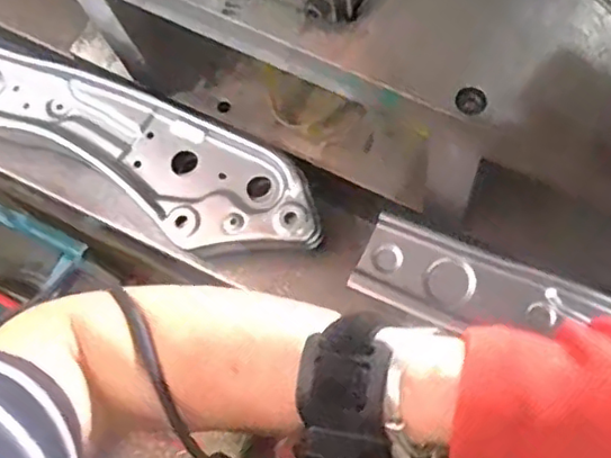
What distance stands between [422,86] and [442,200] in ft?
0.441

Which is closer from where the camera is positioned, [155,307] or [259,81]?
[155,307]

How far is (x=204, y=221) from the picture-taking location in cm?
62.2

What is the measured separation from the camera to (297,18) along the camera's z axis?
468mm

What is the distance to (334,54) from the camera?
0.465 metres

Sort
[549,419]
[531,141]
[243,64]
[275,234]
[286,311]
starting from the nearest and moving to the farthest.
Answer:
[549,419], [286,311], [531,141], [275,234], [243,64]

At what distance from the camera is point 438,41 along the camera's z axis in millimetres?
457

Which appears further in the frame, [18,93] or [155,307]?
[18,93]

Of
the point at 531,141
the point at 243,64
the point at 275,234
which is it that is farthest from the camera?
the point at 243,64

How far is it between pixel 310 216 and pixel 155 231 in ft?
0.578

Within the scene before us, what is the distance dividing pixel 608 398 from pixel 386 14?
32.0 cm

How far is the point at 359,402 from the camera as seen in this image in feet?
0.859

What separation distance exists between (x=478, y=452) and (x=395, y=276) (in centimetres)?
36.4

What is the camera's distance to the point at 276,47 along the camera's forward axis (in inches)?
18.80

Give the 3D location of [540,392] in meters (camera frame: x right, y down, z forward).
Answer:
(0.082, 0.057, 0.228)

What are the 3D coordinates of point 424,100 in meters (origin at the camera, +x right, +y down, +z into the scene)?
(0.080, -0.083, 0.447)

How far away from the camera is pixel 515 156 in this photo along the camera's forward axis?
0.444 metres

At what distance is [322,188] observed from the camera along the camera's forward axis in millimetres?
650

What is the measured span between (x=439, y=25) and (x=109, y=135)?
347 millimetres

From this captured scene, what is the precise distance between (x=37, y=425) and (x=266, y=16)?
0.303 meters

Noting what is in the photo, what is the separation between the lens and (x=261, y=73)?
2.190 feet

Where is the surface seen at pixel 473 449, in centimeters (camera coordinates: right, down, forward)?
(6.1, 8.0, 23.8)

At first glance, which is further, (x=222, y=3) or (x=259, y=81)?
(x=259, y=81)
